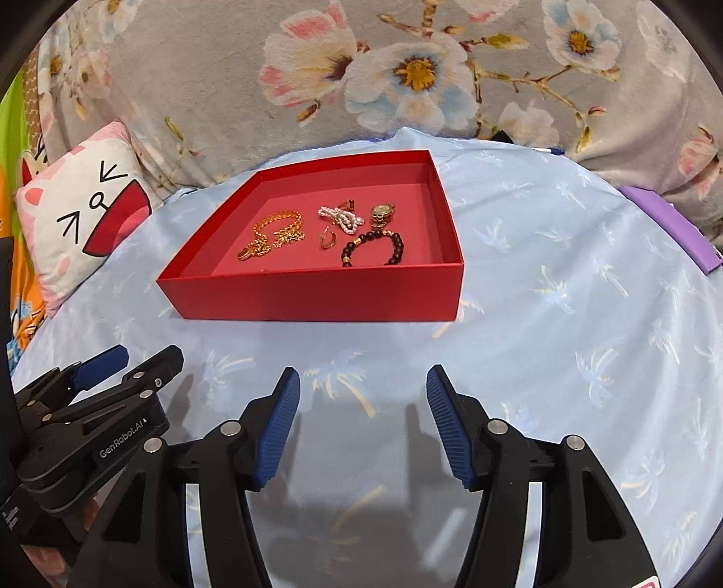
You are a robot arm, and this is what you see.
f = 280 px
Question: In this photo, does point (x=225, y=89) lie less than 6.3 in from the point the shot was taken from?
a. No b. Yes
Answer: a

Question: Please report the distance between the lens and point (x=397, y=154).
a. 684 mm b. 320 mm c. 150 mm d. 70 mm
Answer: b

